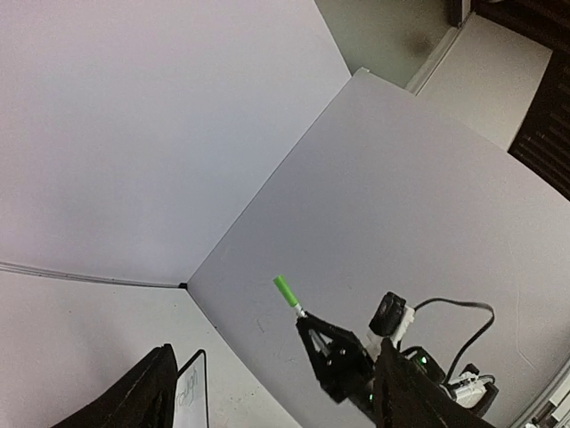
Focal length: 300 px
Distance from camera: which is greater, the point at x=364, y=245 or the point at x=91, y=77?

The point at x=364, y=245

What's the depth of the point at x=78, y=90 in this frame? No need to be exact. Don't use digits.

Forty-four centimetres

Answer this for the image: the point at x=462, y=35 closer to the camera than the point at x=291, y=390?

No

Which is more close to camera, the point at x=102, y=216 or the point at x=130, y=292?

The point at x=102, y=216

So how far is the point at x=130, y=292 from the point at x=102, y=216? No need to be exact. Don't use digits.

Twenty-four centimetres

